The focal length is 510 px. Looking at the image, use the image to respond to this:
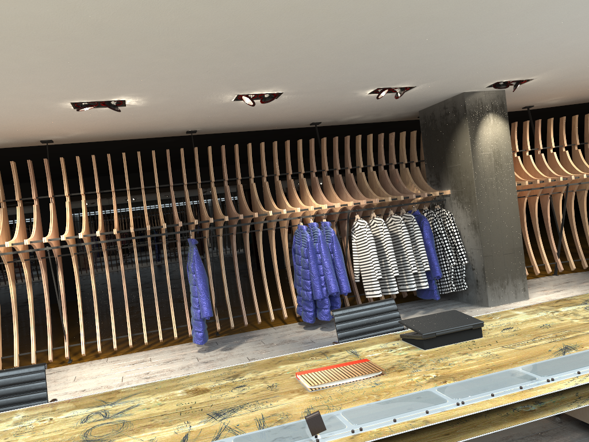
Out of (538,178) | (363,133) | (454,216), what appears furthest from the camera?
(363,133)

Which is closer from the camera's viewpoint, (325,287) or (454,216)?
(325,287)

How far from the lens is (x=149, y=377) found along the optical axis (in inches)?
206

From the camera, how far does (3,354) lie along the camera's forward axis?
7.18 m

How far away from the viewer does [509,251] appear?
6653 millimetres

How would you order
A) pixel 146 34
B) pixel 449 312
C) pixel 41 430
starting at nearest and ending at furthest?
pixel 41 430
pixel 449 312
pixel 146 34

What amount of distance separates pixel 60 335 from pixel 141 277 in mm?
5021

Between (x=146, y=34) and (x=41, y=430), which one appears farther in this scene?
(x=146, y=34)

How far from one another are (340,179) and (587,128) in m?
4.24

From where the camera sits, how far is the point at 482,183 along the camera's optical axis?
6.56 m

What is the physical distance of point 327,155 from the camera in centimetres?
1399

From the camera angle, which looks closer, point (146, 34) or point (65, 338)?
point (146, 34)

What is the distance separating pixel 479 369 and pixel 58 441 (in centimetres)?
175

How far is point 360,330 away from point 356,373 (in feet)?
3.34

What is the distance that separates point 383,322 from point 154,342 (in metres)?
4.40

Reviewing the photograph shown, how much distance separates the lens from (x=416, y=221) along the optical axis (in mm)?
6660

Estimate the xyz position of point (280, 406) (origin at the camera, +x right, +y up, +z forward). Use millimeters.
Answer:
(-57, -785, 2062)

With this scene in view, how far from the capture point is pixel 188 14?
3.08 metres

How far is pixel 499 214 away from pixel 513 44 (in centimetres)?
267

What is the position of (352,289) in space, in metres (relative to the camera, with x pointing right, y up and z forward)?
(1.04, -1.39, 9.16)

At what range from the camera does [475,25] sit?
12.8ft

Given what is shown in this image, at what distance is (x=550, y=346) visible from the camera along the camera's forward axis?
95.2 inches

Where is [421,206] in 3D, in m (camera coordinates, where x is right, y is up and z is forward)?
(1.93, 0.09, 7.74)
